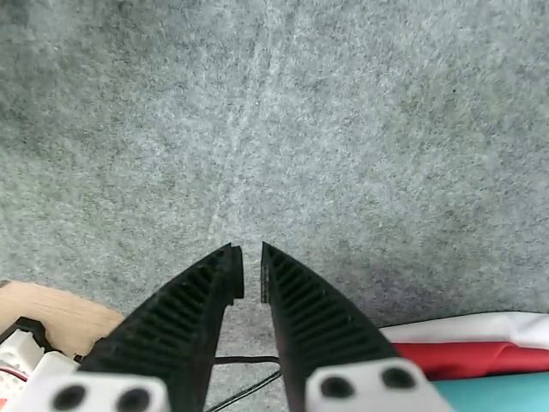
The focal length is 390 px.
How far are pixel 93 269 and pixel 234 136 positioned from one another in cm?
12.2

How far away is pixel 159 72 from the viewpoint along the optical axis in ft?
0.579

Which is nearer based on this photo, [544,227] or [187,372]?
[187,372]

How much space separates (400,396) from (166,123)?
0.510 feet

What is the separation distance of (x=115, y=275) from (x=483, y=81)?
0.718 ft

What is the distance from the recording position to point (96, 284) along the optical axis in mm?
239

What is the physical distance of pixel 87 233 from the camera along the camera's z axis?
0.727ft

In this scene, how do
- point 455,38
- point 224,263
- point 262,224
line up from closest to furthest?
point 224,263 < point 455,38 < point 262,224

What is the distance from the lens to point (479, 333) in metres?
0.218

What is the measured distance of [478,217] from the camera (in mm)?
203

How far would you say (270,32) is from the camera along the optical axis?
0.165m

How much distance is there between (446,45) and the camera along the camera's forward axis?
0.537 ft

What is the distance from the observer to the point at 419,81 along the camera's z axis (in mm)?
171

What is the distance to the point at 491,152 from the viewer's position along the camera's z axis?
0.186m

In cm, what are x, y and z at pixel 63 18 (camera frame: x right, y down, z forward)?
(-8.9, -7.9, 16.8)

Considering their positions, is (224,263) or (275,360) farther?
(275,360)

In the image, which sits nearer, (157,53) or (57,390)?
(57,390)

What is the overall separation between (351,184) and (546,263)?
4.75 inches

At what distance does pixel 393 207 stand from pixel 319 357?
13.4 cm

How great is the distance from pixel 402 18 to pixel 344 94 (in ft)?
0.123

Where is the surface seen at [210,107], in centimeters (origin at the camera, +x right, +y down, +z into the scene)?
(-2.8, -4.4, 18.3)

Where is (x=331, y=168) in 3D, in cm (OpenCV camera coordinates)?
(3.1, -1.6, 19.4)

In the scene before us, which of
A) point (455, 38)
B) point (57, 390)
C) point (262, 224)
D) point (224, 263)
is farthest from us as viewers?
point (262, 224)
